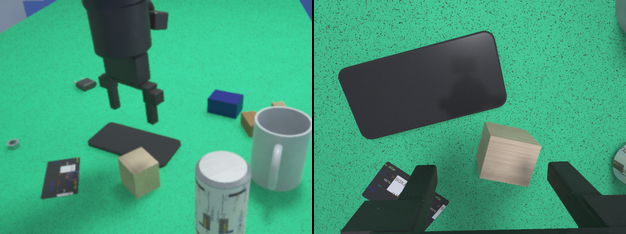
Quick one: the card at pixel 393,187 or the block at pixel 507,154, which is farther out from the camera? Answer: the card
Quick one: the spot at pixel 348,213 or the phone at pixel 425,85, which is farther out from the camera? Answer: the spot at pixel 348,213
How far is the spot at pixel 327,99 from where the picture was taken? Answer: about 7.9in
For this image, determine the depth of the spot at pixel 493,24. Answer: about 7.4in
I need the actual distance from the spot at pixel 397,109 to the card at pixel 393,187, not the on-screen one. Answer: about 3.7in
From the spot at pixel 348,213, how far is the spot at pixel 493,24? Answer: about 10.4in
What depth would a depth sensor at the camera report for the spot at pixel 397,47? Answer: about 7.5in
